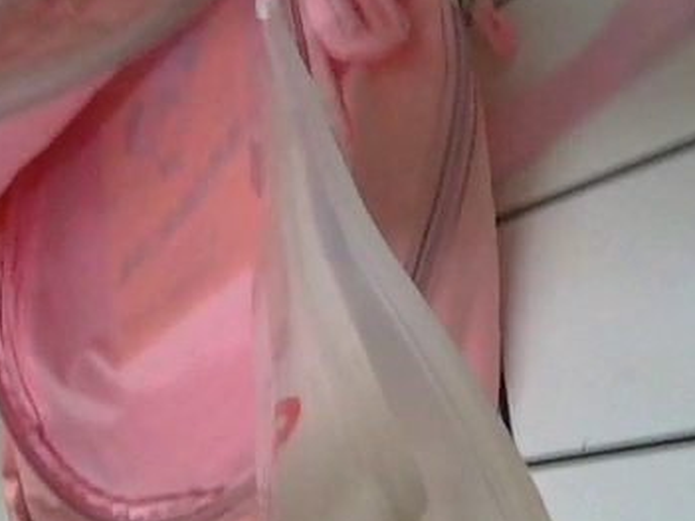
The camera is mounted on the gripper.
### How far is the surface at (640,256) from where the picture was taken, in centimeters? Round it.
29 centimeters

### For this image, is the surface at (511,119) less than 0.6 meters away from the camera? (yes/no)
yes

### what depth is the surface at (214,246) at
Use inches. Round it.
13 inches

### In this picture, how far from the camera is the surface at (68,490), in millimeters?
363 millimeters

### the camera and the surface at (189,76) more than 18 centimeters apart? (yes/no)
yes

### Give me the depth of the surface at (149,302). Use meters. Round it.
0.35 meters

